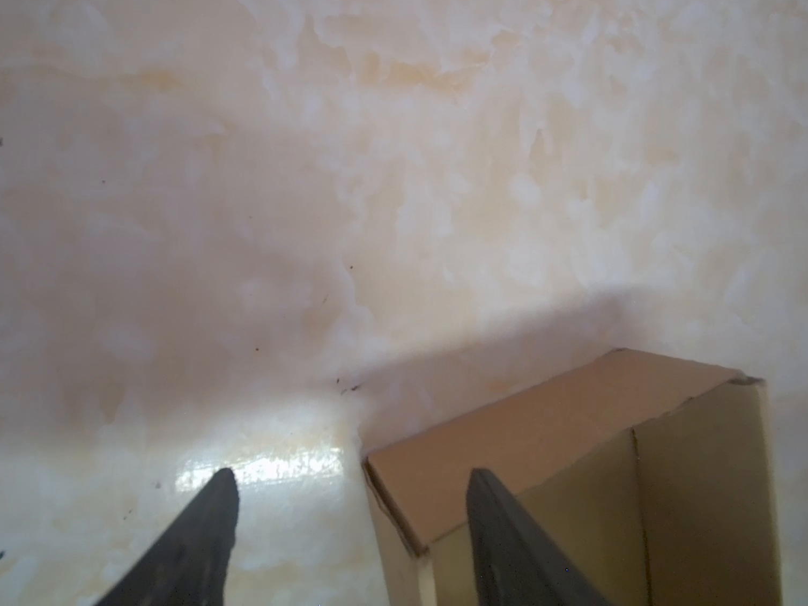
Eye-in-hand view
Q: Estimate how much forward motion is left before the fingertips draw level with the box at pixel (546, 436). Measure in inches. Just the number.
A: 1.5
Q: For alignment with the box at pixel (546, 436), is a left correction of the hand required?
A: no
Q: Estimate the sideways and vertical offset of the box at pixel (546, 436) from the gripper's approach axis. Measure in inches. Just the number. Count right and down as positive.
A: 2.9, 1.0
